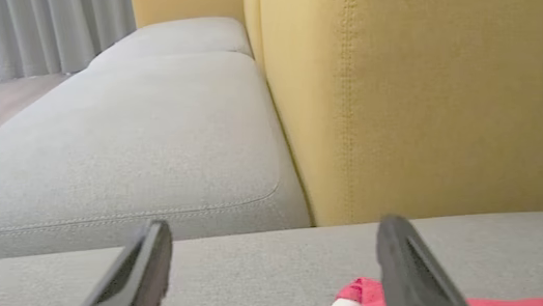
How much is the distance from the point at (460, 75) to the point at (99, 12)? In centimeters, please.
354 cm.

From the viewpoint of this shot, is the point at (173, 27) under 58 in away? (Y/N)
N.

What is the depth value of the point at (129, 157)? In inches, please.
27 in.

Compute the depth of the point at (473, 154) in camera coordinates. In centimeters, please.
54 cm.

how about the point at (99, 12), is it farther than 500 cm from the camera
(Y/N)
N.

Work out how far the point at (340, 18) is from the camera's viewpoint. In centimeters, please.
52 cm.

